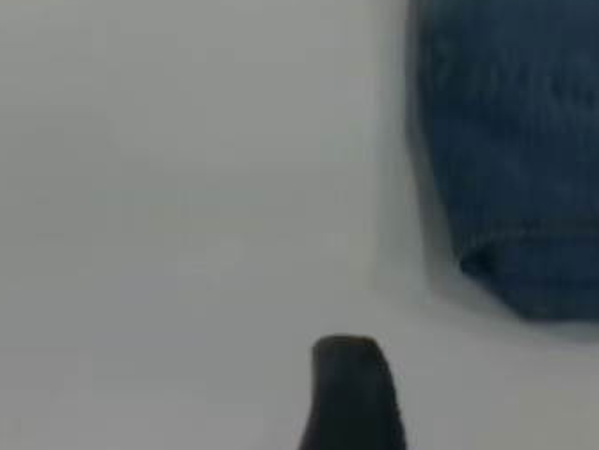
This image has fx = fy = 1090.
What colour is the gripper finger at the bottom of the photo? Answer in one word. Black
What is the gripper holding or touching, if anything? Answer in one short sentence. The gripper doesn't appear to be holding or touching anything.
i need the depth for the pants at (598, 56) 454 mm
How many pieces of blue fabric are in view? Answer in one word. One
